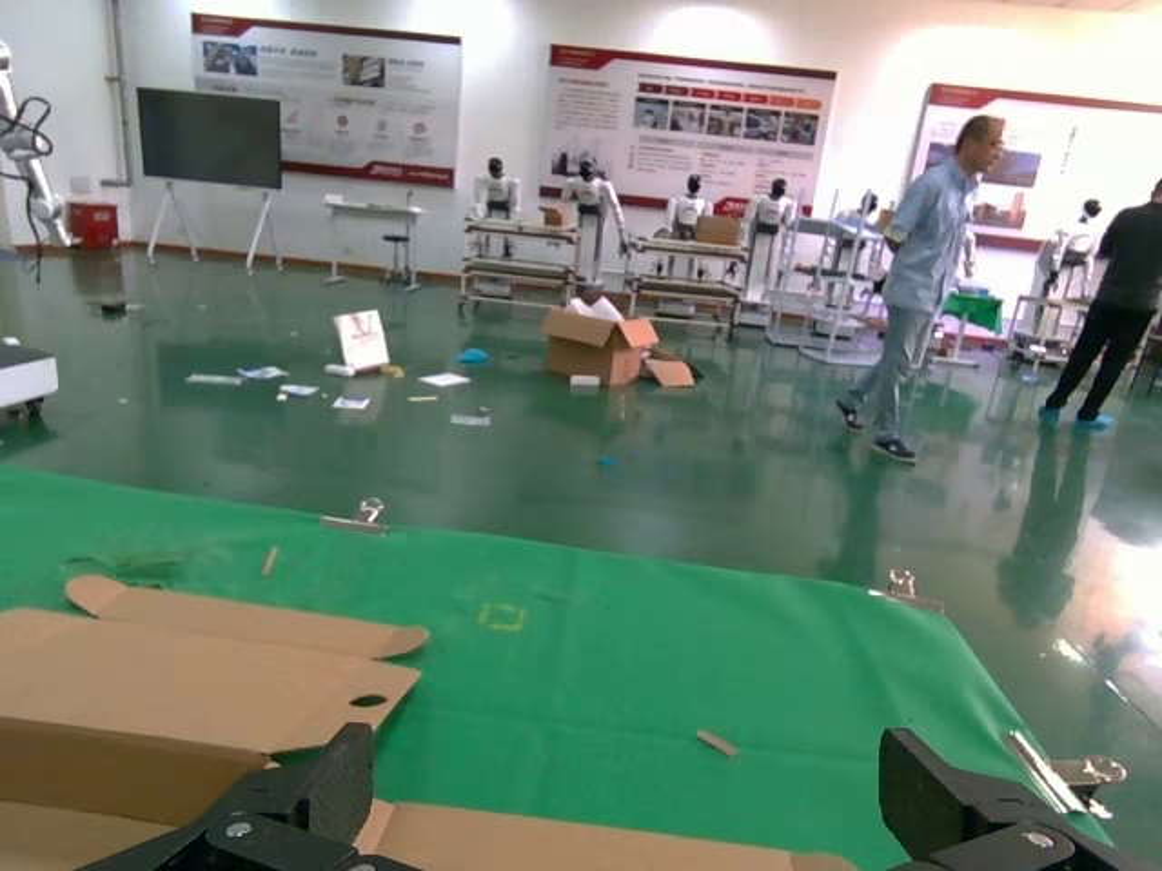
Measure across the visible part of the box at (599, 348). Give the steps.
Physical size ≈ 57.0 cm
Endpoints: (549, 344), (641, 353)
Size in the image = sqrt((641 - 549)^2 + (353 - 344)^2) = 92 px
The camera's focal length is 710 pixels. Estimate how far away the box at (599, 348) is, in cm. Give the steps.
Depth = focal length * physical size / size in the image = 710 * 57.0 / 92 = 439.9 cm
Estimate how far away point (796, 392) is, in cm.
469.4
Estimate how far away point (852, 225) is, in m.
5.53
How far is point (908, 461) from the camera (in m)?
3.61
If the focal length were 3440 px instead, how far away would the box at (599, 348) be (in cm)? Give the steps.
Depth = focal length * physical size / size in the image = 3440 * 57.0 / 92 = 2131.3 cm
